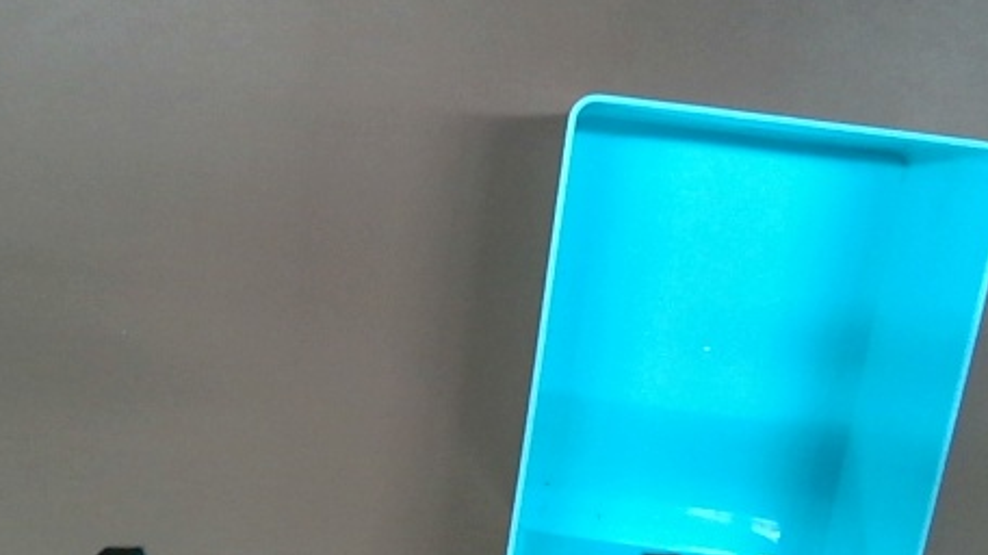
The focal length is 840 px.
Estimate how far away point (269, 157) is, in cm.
54.5
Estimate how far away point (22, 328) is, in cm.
57.6
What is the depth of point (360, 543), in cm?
58.6
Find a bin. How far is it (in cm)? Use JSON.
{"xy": [928, 393], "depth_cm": 46.3}
